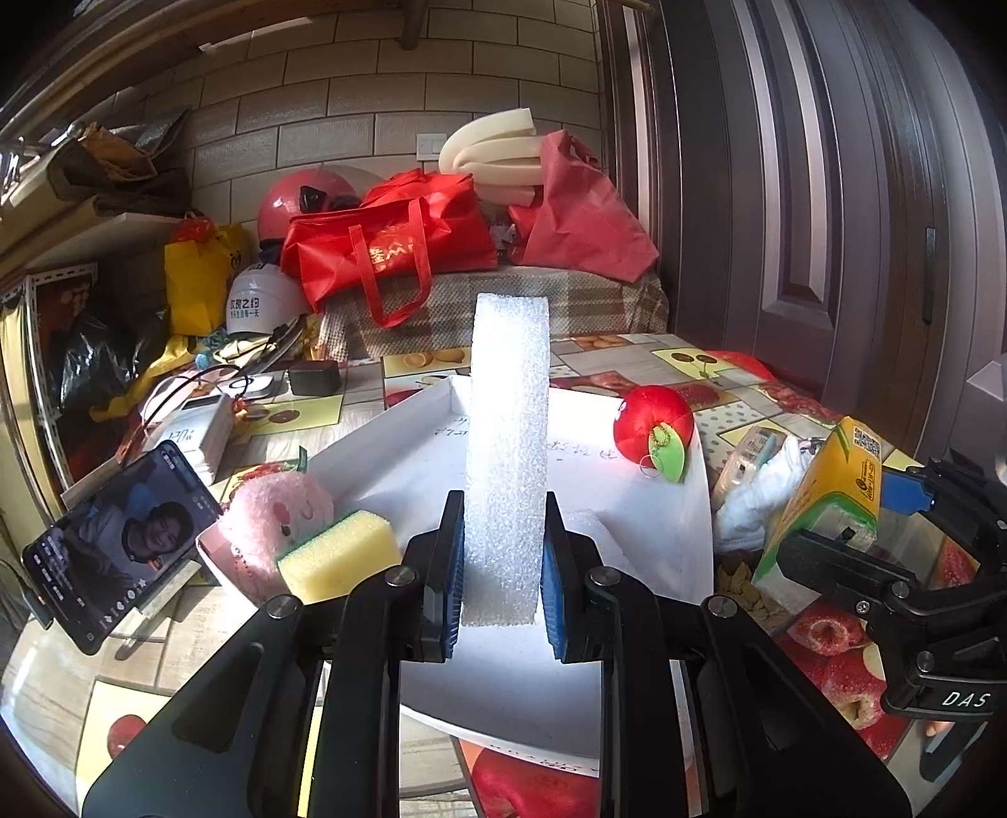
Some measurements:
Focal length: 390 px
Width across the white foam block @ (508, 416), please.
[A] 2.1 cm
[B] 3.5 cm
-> A
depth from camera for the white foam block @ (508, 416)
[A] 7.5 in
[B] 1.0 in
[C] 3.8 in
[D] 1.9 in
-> C
